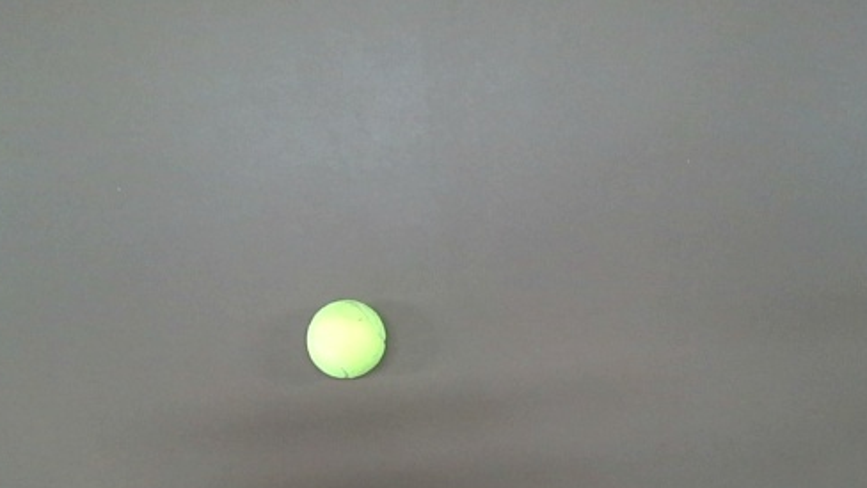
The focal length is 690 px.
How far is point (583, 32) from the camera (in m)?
0.570
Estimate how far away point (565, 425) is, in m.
0.629
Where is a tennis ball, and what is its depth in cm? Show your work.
Pixel: (347, 332)
Edge pixels: (306, 338), (384, 338)
Size in the image = 384 - 306 = 78 px
Actual size: about 6.5 cm
Depth = focal length * actual size / size in the image = 690 * 6.5 / 78 = 57.5 cm
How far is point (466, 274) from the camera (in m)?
0.604
